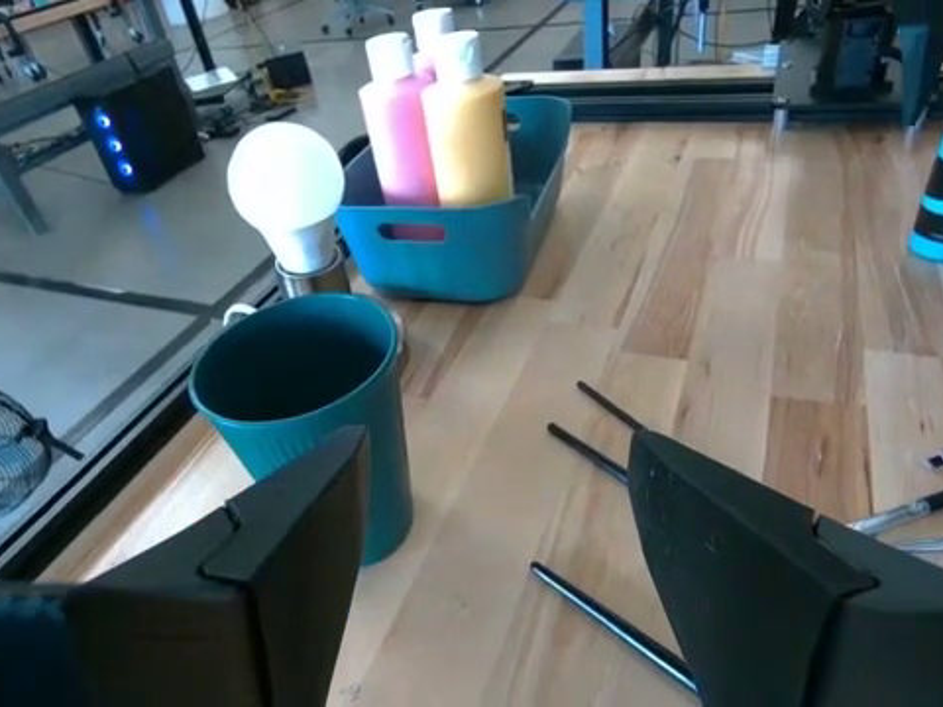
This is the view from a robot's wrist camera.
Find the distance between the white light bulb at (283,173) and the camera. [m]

It's roughly 0.310m from the lens.

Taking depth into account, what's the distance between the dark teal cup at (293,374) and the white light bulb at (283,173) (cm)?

Around 10.0cm.

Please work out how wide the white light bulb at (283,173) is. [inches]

Approximately 2.1in.

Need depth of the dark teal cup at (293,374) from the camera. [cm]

Somewhere near 28.8cm.

